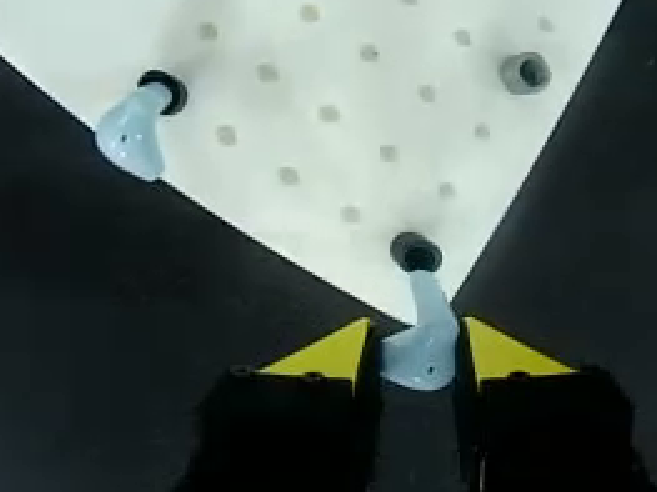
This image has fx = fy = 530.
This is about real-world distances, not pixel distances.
how far between the spot at pixel (46, 320) and the spot at pixel (475, 191)
=> The spot at pixel (46, 320) and the spot at pixel (475, 191) sit about 5.5 inches from each other.
How far are the spot at pixel (238, 365) and the small black peg @ (415, 255) from each other?
=> The distance separating the spot at pixel (238, 365) and the small black peg @ (415, 255) is roughly 2.5 inches.
How much further from the lens than the spot at pixel (123, 278) is the spot at pixel (620, 305)?
=> The spot at pixel (620, 305) is farther from the camera than the spot at pixel (123, 278) by 0.9 inches.
Depth of the small black peg @ (415, 255) from the viewer?
=> Measured from the camera, the small black peg @ (415, 255) is 5.7 inches away.
Which is more close to camera, the spot at pixel (238, 365) or the spot at pixel (168, 111)?
=> The nearer to the camera, of the spot at pixel (238, 365) and the spot at pixel (168, 111), is the spot at pixel (168, 111).
How far is the spot at pixel (123, 278) from the spot at pixel (643, 370)?
=> The straight-line distance between the spot at pixel (123, 278) and the spot at pixel (643, 370) is 7.5 inches.
I'd like to know which is nearer the camera: the spot at pixel (643, 370) or the spot at pixel (475, 191).
=> Looking at the spot at pixel (643, 370) and the spot at pixel (475, 191), the camera sits closer to the spot at pixel (475, 191).
